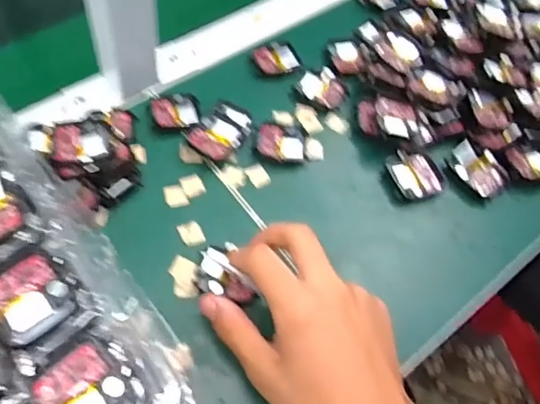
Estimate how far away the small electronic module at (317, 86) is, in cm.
46.8
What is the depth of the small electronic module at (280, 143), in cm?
43.3
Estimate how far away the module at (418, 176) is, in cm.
41.8
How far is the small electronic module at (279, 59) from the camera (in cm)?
48.8
